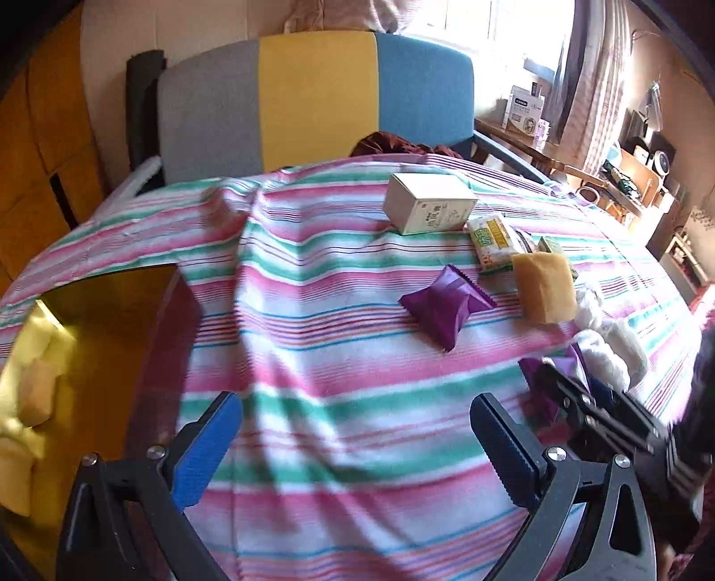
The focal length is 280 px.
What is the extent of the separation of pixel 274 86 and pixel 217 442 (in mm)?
932

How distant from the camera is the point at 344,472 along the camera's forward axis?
0.143 metres

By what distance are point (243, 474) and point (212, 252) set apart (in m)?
0.228

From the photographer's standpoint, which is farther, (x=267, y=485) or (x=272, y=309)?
(x=272, y=309)

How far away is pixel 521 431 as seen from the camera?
0.075 meters

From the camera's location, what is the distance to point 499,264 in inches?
9.82

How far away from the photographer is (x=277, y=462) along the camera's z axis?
133 millimetres

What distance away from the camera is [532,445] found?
6.7cm

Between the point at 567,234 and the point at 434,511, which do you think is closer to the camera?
the point at 434,511

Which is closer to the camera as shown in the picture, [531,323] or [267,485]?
[267,485]

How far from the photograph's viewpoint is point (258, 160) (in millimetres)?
755

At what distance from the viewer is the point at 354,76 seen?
626mm

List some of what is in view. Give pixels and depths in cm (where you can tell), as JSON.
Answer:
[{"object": "gold-lined box", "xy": [102, 321]}, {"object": "green-and-yellow packet", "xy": [491, 238], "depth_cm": 27.0}, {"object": "striped cloth", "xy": [334, 357], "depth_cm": 19.5}]

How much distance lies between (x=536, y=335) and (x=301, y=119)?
0.858 meters

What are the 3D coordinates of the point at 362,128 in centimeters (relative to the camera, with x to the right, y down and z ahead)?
(2.2, -59.6, 74.7)

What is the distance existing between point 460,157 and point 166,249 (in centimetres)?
60.3

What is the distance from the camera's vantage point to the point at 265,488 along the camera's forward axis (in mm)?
126

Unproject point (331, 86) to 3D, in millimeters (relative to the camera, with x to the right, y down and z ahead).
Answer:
(-74, -704, 638)
